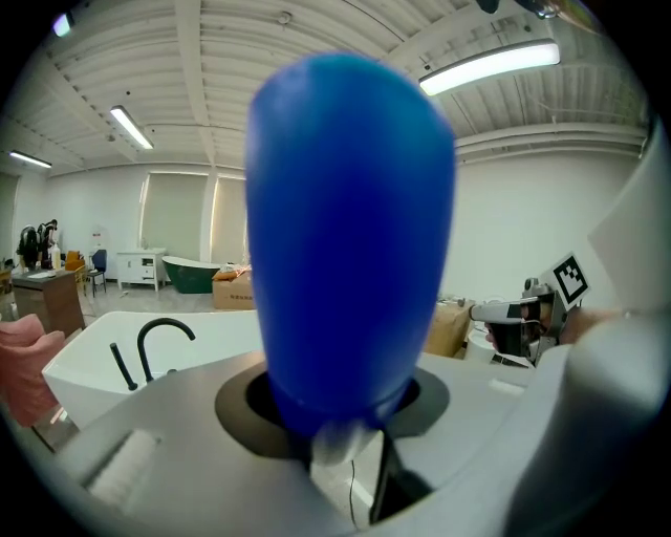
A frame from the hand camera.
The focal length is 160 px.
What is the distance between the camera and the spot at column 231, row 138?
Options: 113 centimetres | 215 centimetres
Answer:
215 centimetres
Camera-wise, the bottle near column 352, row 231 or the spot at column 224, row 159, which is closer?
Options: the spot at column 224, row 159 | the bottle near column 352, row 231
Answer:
the bottle near column 352, row 231
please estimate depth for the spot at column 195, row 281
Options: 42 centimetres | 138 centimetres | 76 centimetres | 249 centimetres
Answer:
249 centimetres
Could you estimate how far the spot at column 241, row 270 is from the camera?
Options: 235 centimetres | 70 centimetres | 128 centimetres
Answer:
235 centimetres
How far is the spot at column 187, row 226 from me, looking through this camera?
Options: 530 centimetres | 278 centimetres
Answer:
278 centimetres
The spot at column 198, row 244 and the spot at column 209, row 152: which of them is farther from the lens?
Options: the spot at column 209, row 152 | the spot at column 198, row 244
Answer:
the spot at column 198, row 244
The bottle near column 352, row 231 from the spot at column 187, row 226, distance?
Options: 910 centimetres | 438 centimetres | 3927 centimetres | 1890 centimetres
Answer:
438 centimetres
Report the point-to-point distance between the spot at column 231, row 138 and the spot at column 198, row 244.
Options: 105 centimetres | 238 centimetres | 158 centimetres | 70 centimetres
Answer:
238 centimetres
